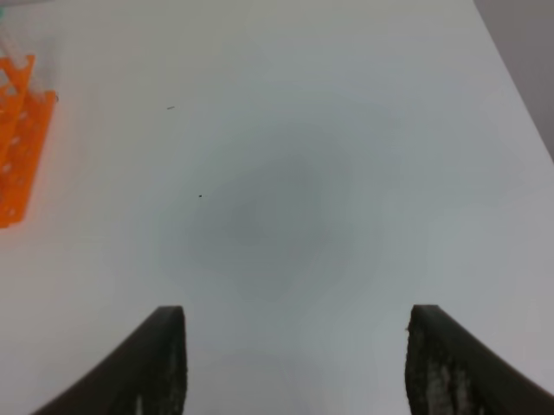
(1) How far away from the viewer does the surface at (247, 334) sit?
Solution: That's 39.2 cm.
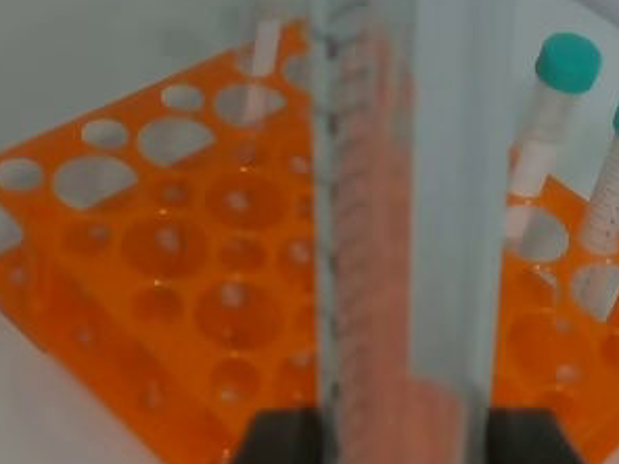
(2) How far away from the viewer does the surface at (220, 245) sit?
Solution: That's 42.1 cm.
